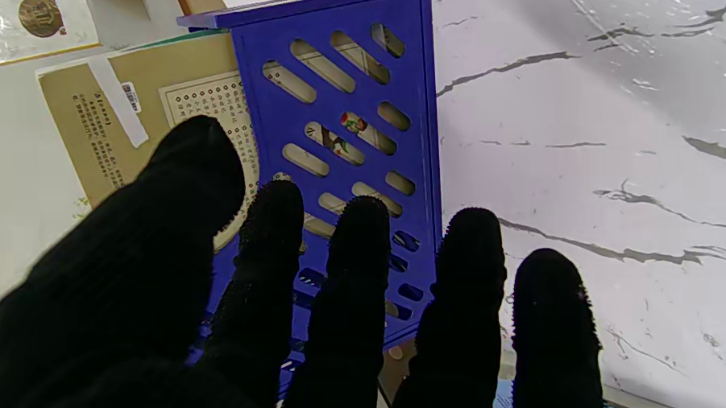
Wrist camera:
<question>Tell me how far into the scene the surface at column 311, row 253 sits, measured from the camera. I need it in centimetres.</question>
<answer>Maybe 29 cm.</answer>
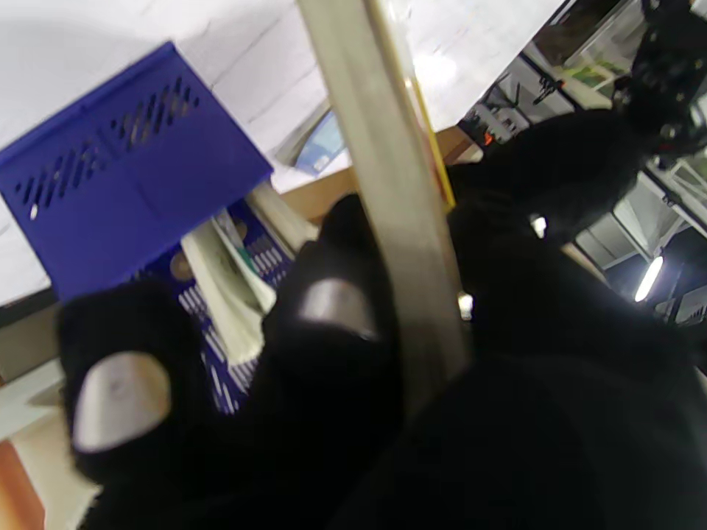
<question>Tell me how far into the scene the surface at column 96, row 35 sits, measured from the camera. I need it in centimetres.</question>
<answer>Maybe 23 cm.</answer>
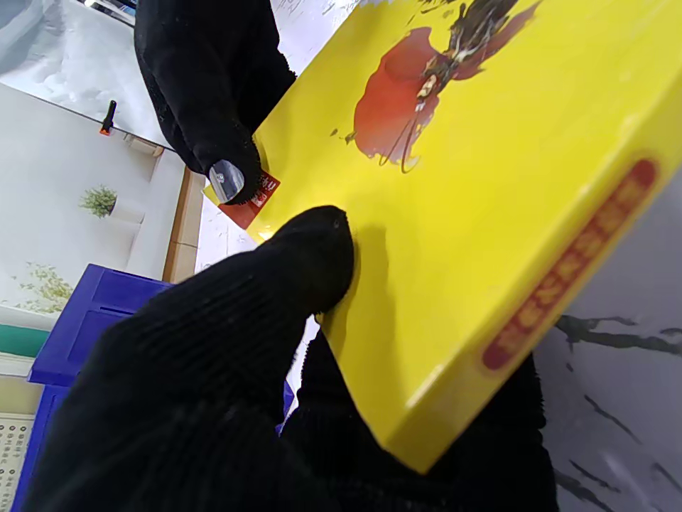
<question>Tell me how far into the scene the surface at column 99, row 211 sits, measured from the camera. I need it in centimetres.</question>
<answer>Maybe 83 cm.</answer>
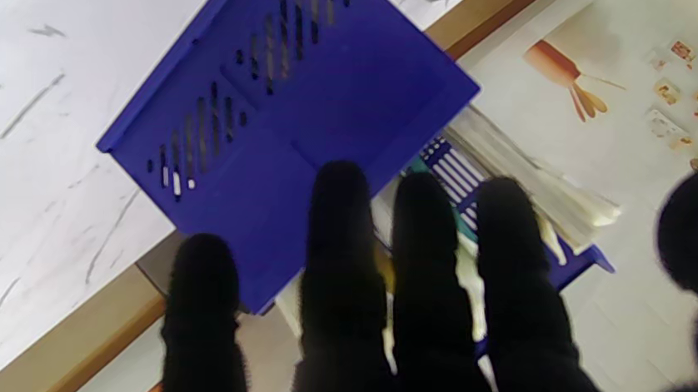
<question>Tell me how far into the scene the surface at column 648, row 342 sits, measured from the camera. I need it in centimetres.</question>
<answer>Maybe 59 cm.</answer>
